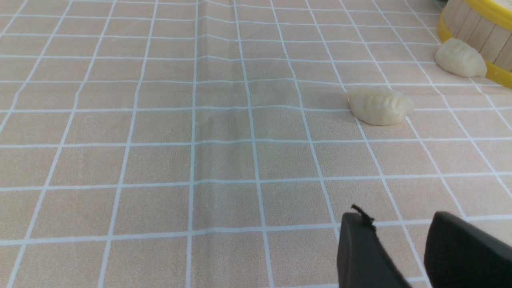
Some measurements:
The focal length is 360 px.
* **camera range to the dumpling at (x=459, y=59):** 38.1 cm.
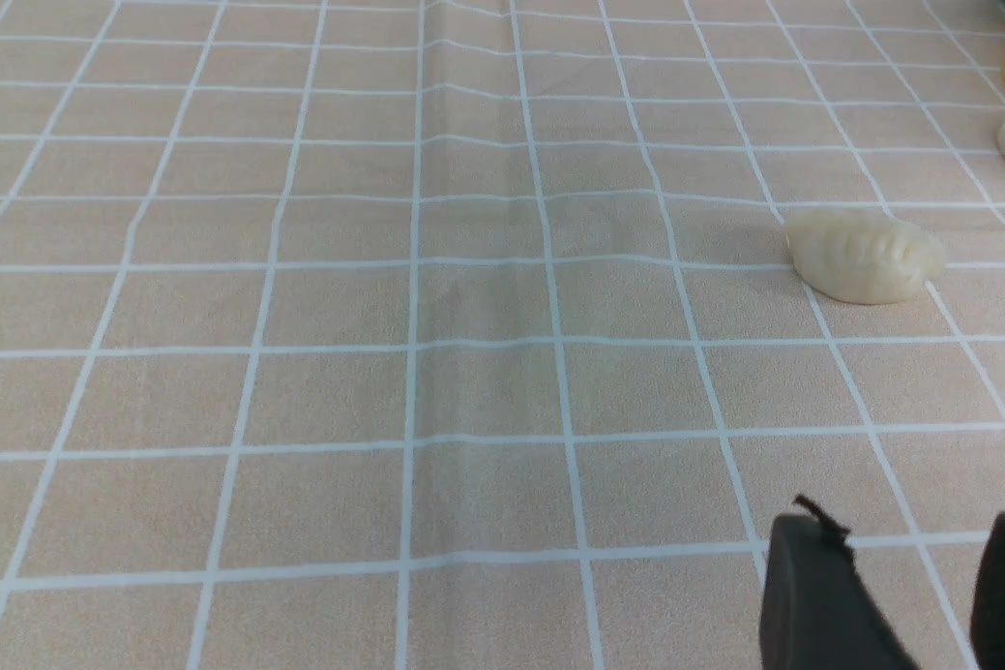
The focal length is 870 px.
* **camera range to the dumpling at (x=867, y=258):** 33.3 cm.
